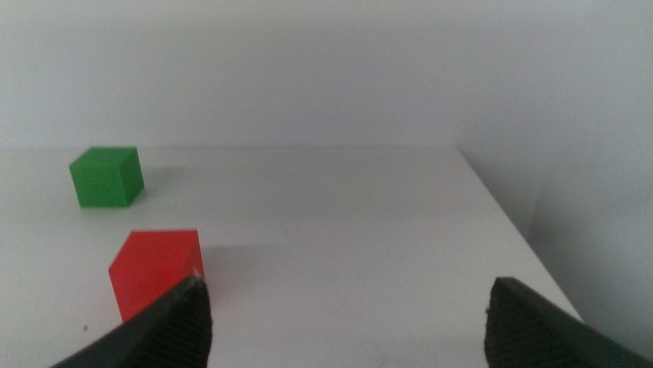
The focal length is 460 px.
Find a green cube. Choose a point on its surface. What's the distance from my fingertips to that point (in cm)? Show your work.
Where the fingertips would meet: at (352, 306), depth ≈ 11.9 cm
Green cube: at (105, 170), depth ≈ 48.0 cm
Ahead = object depth - fingertip depth = 48.0 - 11.9 = 36.1 cm
Right of the fingertips ≈ -23.5 cm
Down from the fingertips ≈ -4.5 cm
Distance = √(ahead² + right² + down²) = √(36.1² + (-23.5)² + (-4.5)²) = 43.3 cm
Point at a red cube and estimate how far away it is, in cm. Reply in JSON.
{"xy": [159, 256], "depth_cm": 33.6}
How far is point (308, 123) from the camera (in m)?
0.64
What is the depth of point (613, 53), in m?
0.55
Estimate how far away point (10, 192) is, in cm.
49.1
